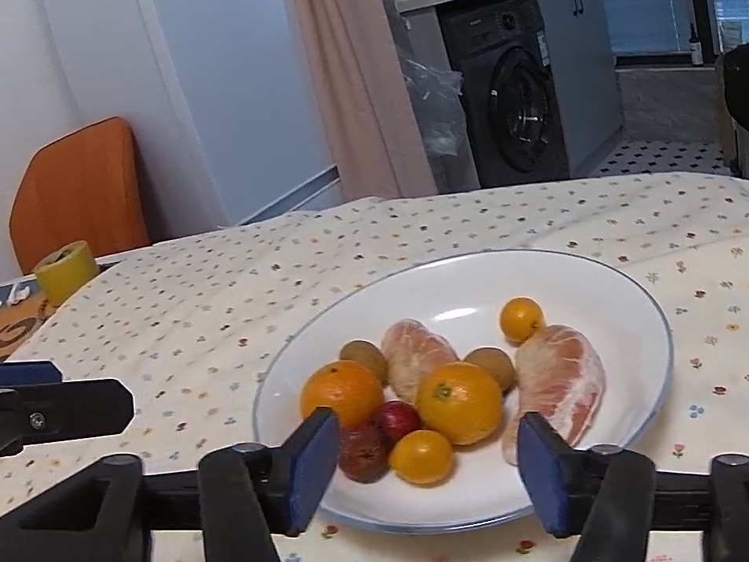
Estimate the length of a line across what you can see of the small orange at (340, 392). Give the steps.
Physical size ≈ 3.9 cm
Edge pixels: (305, 382), (380, 404)
Size in pixels = sqrt((380 - 305)^2 + (404 - 382)^2) = 78 px
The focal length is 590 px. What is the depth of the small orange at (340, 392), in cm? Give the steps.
Distance from the camera = focal length * physical size / size in pixels = 590 * 3.9 / 78 = 29.5 cm
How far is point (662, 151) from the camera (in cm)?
247.8
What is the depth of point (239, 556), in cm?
6.3
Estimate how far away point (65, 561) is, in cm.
5.4
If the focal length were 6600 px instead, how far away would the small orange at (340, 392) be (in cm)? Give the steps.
Distance from the camera = focal length * physical size / size in pixels = 6600 * 3.9 / 78 = 330.0 cm
